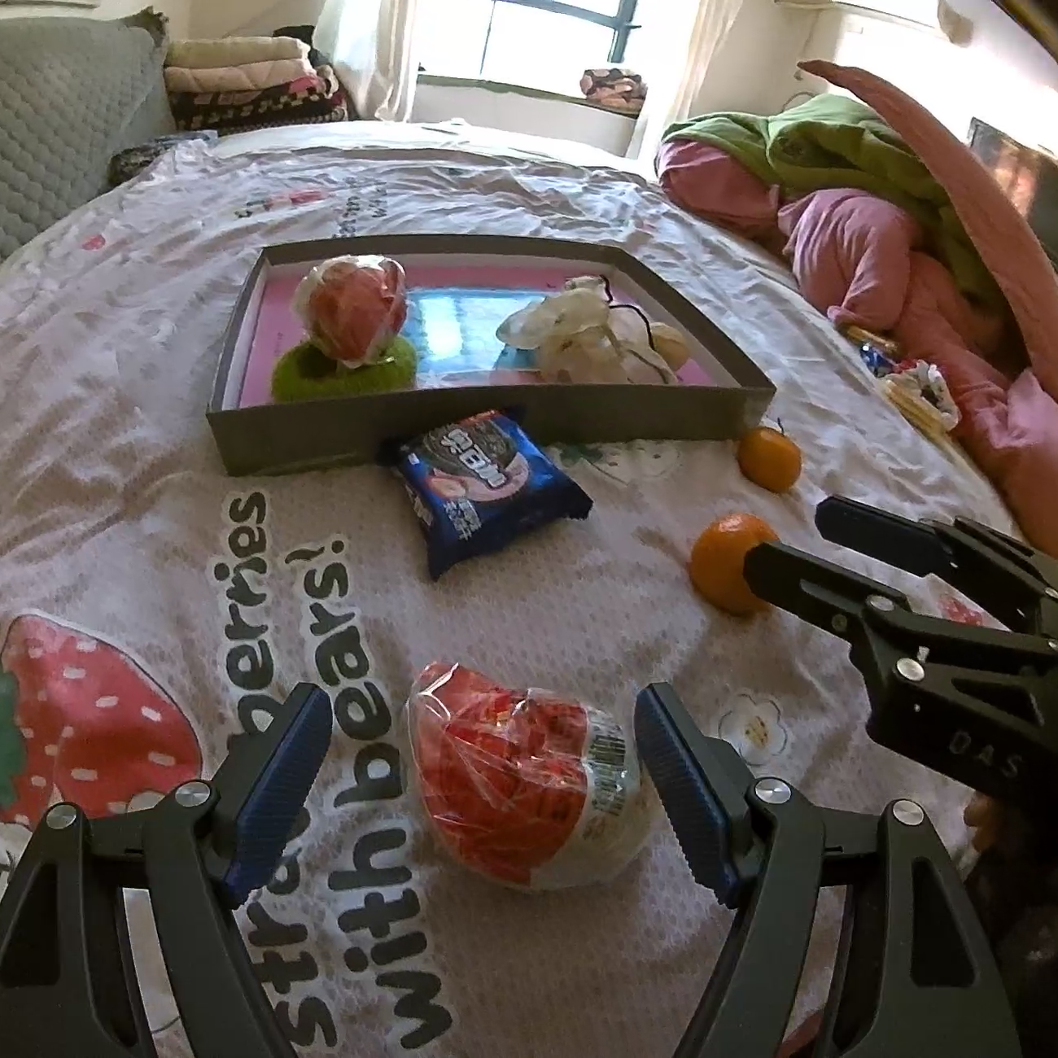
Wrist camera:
the blue cookie pack near 479,487 span across: 5.5 centimeters.
the blue cookie pack near 479,487 vs the plastic bag near 534,791 closest: The plastic bag.
the orange near 719,553 distance to camera: 18.2 centimeters.
straight-line distance the orange near 719,553 to the blue cookie pack near 479,487: 9.7 centimeters.
